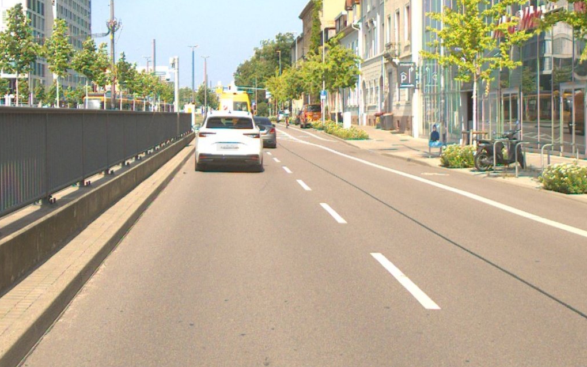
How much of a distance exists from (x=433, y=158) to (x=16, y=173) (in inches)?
1016

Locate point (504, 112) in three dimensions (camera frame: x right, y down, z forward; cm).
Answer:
(884, -285, 3935)

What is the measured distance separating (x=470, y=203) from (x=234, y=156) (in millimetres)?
8411

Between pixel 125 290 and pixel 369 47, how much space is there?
68.8 metres

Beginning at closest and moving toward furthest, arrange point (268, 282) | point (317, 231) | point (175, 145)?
point (268, 282) < point (317, 231) < point (175, 145)

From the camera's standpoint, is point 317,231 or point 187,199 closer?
point 317,231

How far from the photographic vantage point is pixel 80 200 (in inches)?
424

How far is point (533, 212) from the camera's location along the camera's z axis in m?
15.6

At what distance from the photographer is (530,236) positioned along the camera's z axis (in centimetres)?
1228

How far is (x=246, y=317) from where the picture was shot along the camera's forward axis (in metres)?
7.10

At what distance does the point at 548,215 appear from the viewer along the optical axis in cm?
1508

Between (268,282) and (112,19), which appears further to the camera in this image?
(112,19)

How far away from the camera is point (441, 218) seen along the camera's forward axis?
1433cm

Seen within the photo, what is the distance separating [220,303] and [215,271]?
5.05ft

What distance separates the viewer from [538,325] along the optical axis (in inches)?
273

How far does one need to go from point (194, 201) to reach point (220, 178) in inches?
235

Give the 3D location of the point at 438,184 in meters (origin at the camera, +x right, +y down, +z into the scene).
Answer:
(3.29, 0.02, 21.40)

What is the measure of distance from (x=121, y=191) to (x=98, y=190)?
2.43 m

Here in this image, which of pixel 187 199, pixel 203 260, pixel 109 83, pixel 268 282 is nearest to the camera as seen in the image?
pixel 268 282

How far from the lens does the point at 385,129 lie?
206ft

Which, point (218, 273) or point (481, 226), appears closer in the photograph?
point (218, 273)

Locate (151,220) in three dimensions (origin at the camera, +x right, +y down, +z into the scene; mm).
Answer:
(-2014, 505, 13169)

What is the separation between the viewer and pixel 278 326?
6.69 meters
